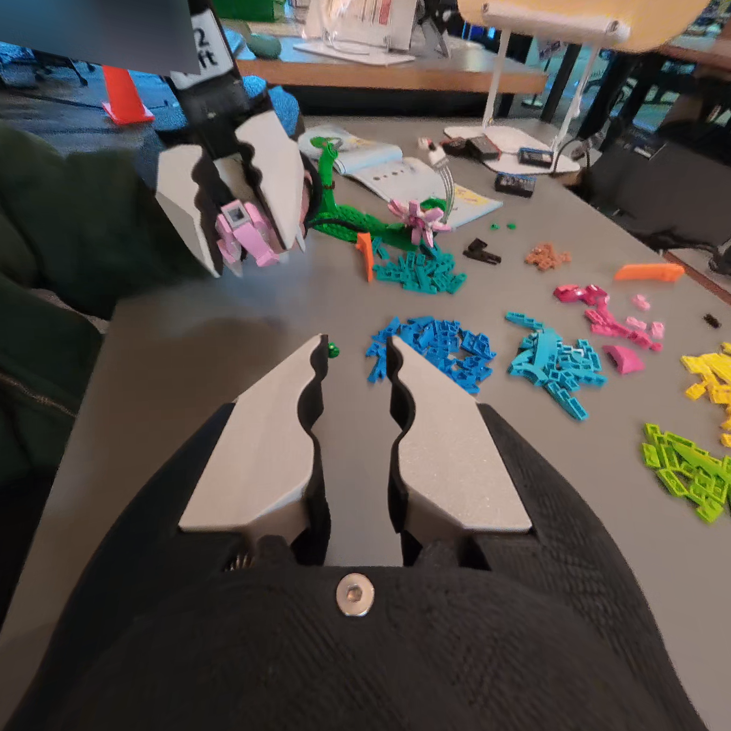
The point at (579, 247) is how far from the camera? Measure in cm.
39.3 cm
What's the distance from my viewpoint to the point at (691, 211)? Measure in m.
0.450 m
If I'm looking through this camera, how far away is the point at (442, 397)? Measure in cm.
9.8 cm
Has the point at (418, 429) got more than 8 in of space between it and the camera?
no
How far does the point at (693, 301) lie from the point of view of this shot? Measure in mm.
340 mm
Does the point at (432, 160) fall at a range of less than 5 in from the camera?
no
